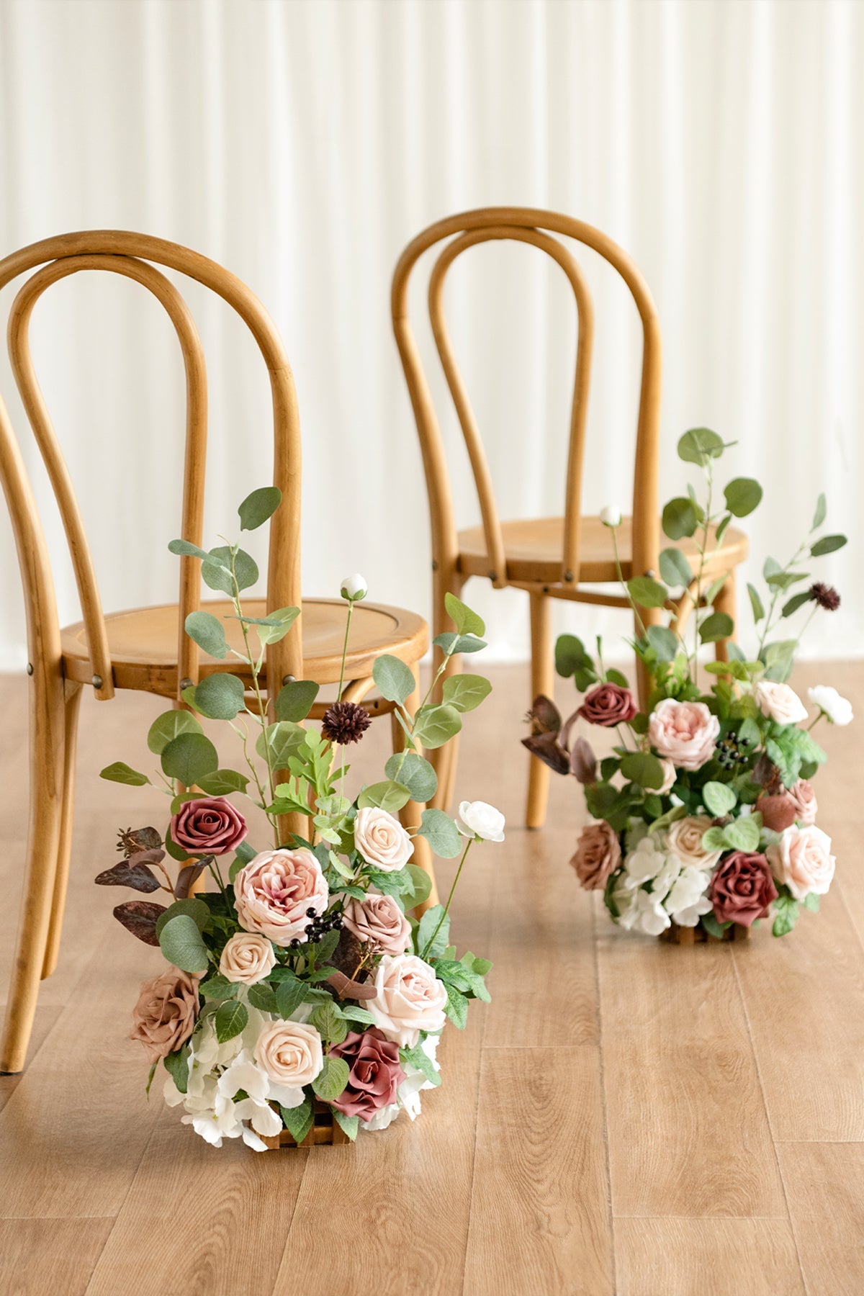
### With the gripper opened to 77 cm, will the floral arrangement seen at (298, 902) fit between the fingers?
A: No
B: Yes
B: Yes

### Length of the wooden chair backrest seen at (425, 410) (longest side)?
A: 50 cm
B: 23 cm
A: 50 cm

### Looking at this photo, what's the depth of the wooden chair backrest seen at (425, 410)?
A: 291 cm
B: 133 cm
A: 291 cm

### Which would need a longer box to fit in, the floral arrangement seen at (298, 902) or the bentwood chair seen at (536, 539)?
A: the floral arrangement
B: the bentwood chair
B: the bentwood chair

### I'm wondering whether the wooden chair backrest seen at (425, 410) is less wide than 77 cm.
A: No
B: Yes
B: Yes

### Give me the longest visible dimension of the round wooden chair seat seen at (317, 628).
A: 22 cm
B: 42 cm
B: 42 cm

